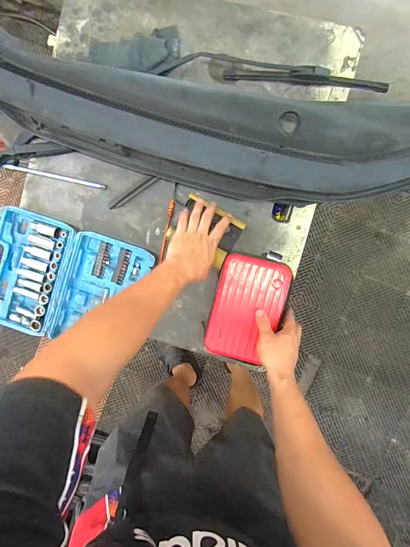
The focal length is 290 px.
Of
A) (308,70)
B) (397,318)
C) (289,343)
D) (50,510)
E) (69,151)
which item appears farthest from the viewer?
(397,318)

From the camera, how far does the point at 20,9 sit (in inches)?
58.10

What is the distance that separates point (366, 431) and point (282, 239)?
1117 millimetres

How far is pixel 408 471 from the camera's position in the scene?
1263mm

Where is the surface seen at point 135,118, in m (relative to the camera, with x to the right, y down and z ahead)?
(-0.139, -0.307, 0.574)

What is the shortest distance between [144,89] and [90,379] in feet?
1.946

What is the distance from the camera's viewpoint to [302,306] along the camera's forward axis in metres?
1.280

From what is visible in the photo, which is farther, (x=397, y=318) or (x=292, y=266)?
(x=397, y=318)

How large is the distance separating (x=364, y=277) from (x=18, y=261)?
1254 mm

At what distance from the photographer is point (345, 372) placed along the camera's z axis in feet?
4.148

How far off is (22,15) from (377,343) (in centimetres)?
238.1

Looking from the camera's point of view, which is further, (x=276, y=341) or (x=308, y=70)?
(x=308, y=70)

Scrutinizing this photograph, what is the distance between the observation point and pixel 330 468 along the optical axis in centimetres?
39.0

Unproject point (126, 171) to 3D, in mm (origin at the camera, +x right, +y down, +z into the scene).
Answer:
(-187, -244, 691)

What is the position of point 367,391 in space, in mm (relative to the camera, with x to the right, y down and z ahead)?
(706, 515, 1263)

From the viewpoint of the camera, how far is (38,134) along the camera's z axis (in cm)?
65.5

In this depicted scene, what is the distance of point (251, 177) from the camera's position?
1.978 ft

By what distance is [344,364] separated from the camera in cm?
126.4

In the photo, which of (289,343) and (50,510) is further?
(289,343)

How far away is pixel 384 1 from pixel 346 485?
1085 millimetres

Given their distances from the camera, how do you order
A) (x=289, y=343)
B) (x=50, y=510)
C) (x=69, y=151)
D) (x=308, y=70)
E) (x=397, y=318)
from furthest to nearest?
(x=397, y=318), (x=69, y=151), (x=308, y=70), (x=289, y=343), (x=50, y=510)

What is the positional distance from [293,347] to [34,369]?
0.412 metres

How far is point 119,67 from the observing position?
0.627 metres
